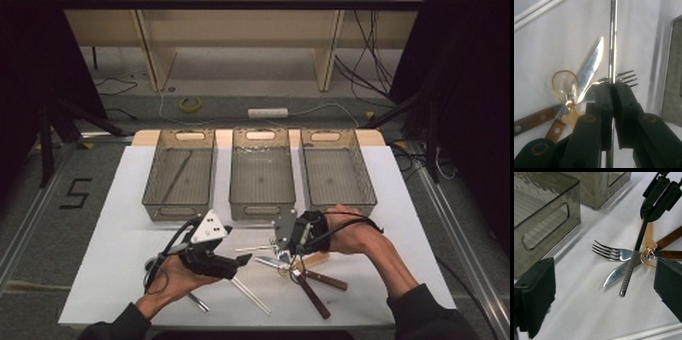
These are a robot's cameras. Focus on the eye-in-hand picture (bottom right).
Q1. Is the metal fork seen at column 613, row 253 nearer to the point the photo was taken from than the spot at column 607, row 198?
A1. yep

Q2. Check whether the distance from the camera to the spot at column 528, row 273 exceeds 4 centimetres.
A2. yep

